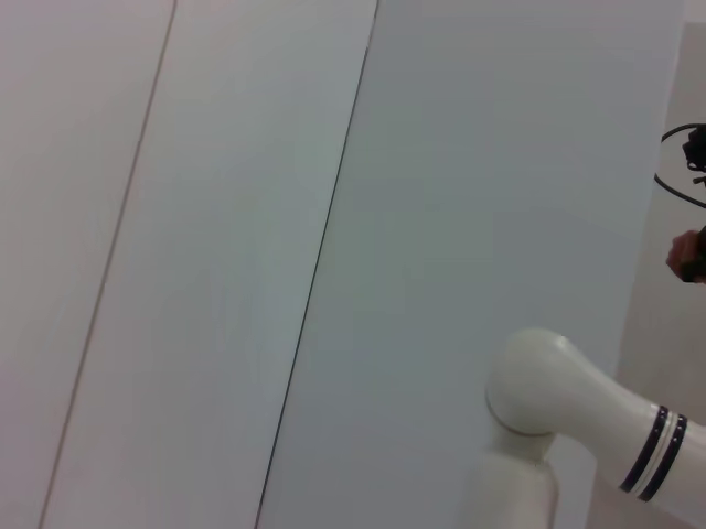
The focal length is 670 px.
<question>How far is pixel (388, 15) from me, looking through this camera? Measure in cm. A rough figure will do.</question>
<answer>It's 87 cm away.</answer>
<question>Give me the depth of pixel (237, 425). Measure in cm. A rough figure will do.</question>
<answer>Maybe 77 cm.</answer>
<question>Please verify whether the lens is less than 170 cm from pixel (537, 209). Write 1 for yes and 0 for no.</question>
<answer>1</answer>
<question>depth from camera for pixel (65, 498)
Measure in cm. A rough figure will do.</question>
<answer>Approximately 54 cm.</answer>
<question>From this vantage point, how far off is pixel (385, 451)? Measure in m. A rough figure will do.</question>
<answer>Close to 0.83 m.</answer>
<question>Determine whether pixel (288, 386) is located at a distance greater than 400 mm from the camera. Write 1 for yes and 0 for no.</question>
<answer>1</answer>
